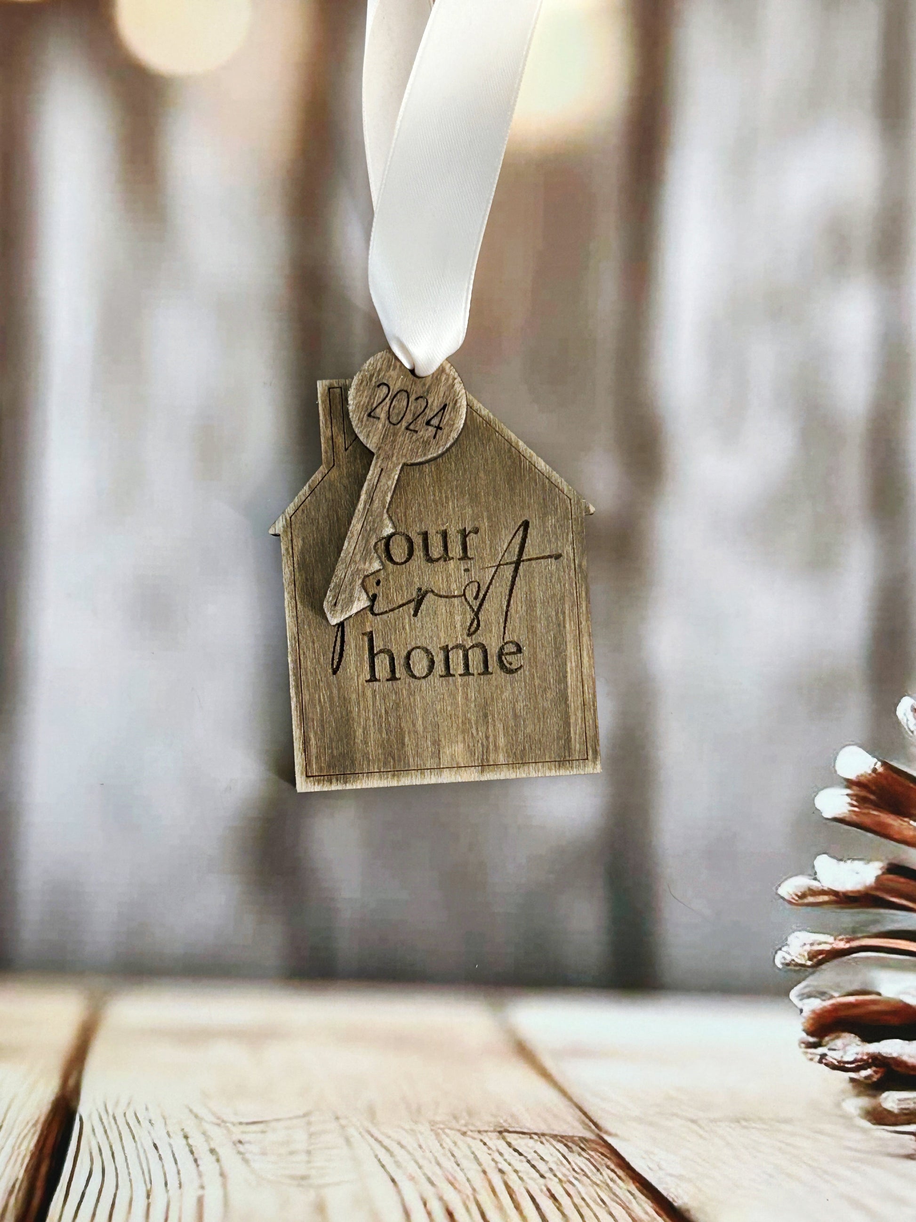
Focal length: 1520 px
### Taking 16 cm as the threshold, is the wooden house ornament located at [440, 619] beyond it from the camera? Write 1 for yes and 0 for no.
1

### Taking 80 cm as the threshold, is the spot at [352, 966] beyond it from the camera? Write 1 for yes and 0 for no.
0

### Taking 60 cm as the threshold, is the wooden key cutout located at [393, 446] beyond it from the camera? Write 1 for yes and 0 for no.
0

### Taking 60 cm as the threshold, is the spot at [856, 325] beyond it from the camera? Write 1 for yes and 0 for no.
0

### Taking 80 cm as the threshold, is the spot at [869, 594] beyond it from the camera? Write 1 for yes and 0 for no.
0

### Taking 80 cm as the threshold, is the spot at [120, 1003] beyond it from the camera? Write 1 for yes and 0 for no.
0

